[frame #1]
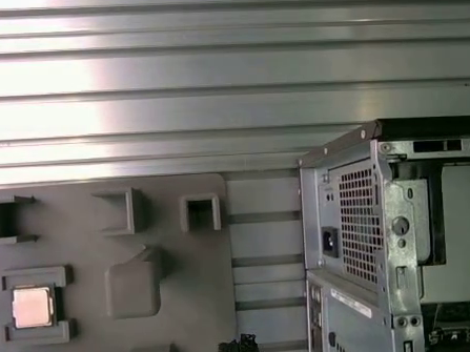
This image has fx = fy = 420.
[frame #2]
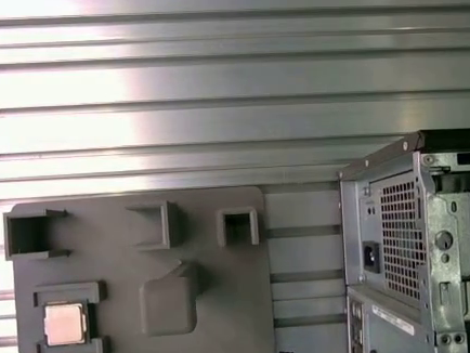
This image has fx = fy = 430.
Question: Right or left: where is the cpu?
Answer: left

